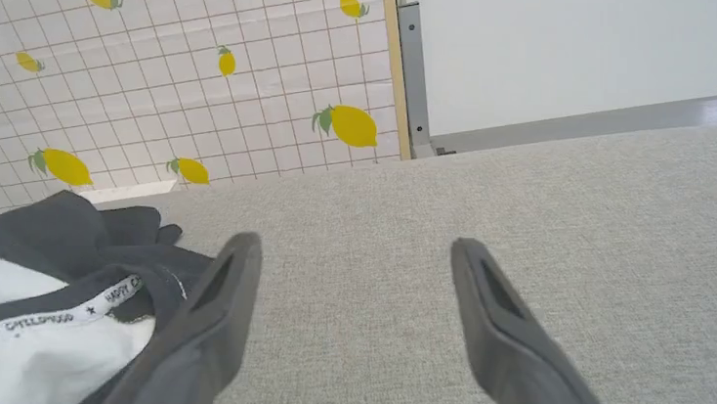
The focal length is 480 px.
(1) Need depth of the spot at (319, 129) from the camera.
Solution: I'd say 0.902 meters.
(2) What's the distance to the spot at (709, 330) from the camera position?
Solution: Maybe 0.218 meters.
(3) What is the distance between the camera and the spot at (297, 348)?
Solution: Somewhere near 0.227 meters.
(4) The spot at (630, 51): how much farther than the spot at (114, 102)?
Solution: About 0.134 meters.
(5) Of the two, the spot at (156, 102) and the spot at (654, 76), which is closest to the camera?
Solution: It's the spot at (156, 102).
